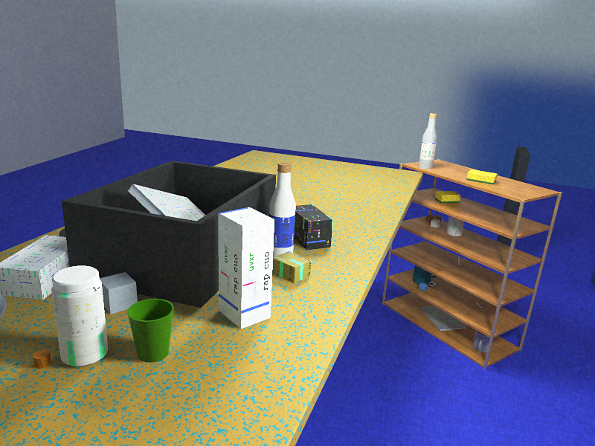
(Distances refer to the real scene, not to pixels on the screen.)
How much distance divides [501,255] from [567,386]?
55.4 centimetres

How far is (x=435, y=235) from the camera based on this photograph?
210.1cm

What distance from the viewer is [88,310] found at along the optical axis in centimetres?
69.8

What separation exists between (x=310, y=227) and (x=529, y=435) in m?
1.10

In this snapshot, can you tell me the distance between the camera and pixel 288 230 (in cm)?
108.9

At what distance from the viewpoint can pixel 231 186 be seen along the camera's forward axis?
124.4cm

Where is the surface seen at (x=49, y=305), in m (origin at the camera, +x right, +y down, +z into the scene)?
(-0.463, 0.153, 0.888)

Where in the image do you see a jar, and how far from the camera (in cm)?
(79, 315), 69.4 cm

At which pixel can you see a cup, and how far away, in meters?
(151,331), 0.719 meters

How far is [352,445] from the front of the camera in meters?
1.51

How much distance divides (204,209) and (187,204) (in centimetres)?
12.6

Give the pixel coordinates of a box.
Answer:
[33, 268]

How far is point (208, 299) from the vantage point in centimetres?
93.5

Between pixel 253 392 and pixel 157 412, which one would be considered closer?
pixel 157 412

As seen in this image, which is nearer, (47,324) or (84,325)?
(84,325)

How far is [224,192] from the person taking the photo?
4.118 feet

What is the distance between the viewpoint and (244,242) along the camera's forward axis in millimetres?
793

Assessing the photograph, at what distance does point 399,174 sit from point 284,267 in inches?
43.86

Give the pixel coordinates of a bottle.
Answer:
[282,211]

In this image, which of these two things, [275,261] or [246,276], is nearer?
[246,276]

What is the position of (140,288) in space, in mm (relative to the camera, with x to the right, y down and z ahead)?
(-308, 128, 938)
